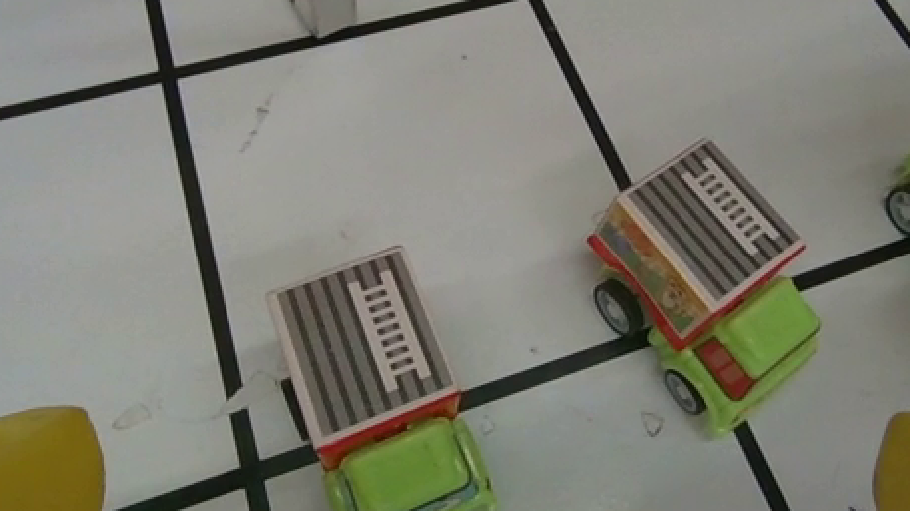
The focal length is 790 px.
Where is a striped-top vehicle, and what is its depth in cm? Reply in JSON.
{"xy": [691, 246], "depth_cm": 14.9}
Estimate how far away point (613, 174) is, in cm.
19.7
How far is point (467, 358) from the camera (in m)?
0.172
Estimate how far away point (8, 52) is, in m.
0.199
